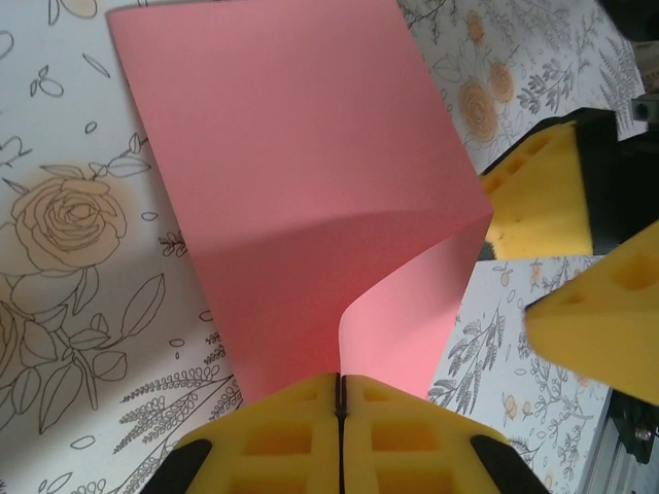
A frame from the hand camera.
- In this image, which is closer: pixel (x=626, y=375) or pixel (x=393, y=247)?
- Pixel (x=626, y=375).
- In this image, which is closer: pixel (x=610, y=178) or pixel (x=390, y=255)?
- Pixel (x=390, y=255).
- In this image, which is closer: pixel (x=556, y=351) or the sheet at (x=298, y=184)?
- Pixel (x=556, y=351).
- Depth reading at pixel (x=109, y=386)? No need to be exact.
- 11 cm.
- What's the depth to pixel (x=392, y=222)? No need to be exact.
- 13 cm.
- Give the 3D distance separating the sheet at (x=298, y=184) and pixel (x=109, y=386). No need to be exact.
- 8 cm.
